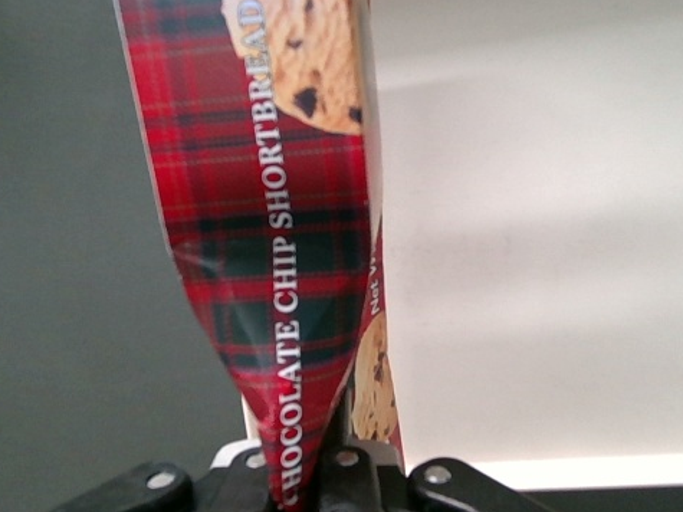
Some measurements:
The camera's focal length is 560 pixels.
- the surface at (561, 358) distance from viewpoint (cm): 29
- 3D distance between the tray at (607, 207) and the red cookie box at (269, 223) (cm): 23
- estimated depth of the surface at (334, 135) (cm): 9
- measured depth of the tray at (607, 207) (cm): 28
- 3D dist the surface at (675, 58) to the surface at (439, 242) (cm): 15
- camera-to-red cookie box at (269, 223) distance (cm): 10
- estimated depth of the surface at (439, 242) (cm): 30
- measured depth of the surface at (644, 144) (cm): 27
